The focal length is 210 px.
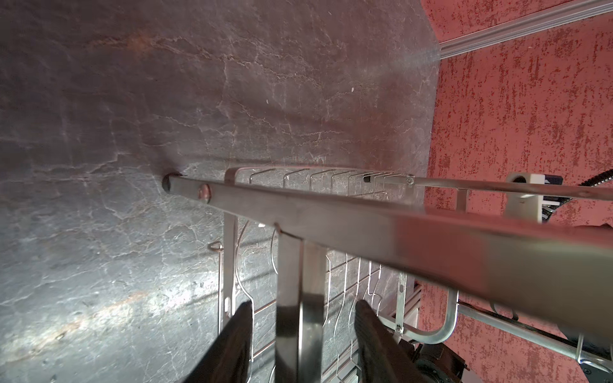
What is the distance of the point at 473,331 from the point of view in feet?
2.063

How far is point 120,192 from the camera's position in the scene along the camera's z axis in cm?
14.7

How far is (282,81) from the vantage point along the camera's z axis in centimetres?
23.7

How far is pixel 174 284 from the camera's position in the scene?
0.177 metres

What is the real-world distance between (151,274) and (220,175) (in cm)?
8.9

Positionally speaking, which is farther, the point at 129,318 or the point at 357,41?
the point at 357,41

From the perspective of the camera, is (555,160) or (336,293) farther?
(555,160)

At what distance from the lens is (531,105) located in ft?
1.861

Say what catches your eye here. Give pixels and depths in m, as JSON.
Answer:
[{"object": "flat upright bar", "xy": [296, 265], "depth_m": 0.066}]

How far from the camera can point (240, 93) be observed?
204 millimetres

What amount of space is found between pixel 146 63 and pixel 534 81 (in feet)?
2.783

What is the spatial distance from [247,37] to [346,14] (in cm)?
18.6

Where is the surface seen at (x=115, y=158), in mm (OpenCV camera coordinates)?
(-126, -20, 143)

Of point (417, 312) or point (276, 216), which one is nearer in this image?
point (276, 216)

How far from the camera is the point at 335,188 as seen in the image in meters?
0.329

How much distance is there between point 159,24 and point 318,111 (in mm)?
180

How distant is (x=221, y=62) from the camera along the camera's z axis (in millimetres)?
188

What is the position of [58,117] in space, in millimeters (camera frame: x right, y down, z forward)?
(-142, -39, 124)
